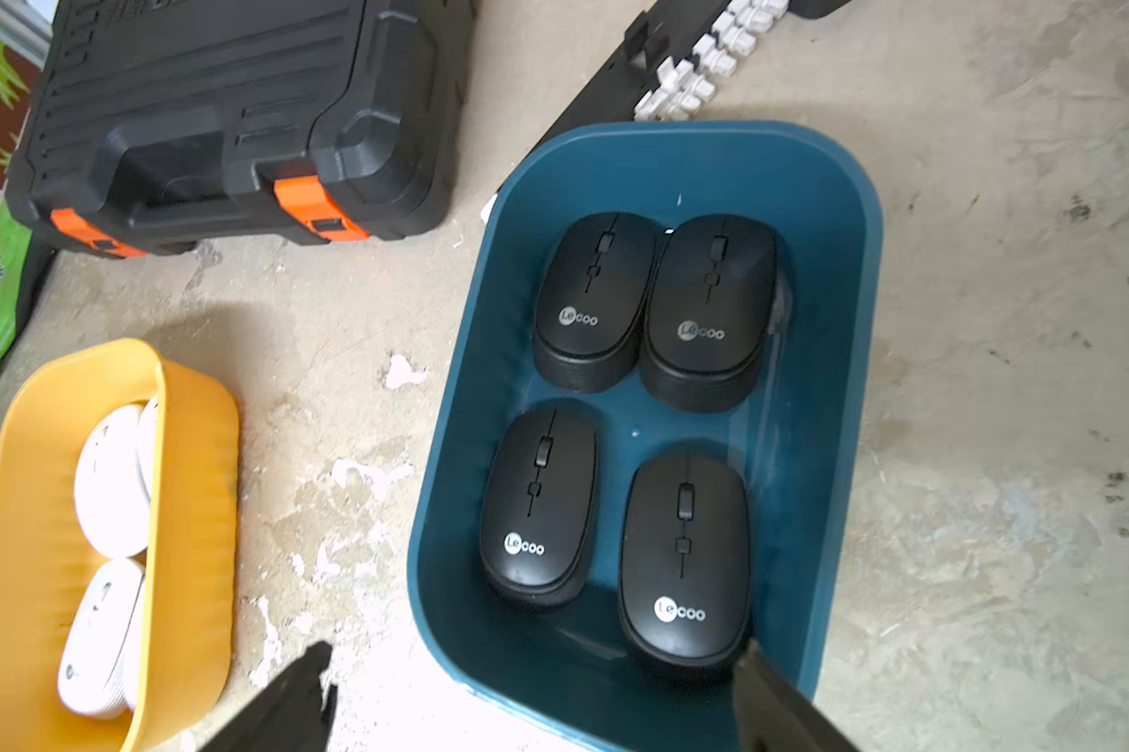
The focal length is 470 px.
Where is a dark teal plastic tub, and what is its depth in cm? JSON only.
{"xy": [550, 667], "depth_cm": 22.1}
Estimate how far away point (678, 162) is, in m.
0.224
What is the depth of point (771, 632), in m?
0.197
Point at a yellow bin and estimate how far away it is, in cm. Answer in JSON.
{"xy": [36, 748], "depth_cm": 29.5}
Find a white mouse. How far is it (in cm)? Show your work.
Location: (110, 491)
Opposite edges: (104, 418), (117, 558)
Size in the image = sqrt((117 - 104)**2 + (558 - 418)**2) = 141 px
Real size ~ 10.1 cm
Distance from the camera = focal length * real size / size in the image = 470 * 10.1 / 141 = 33.7 cm
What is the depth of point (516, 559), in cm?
23.1
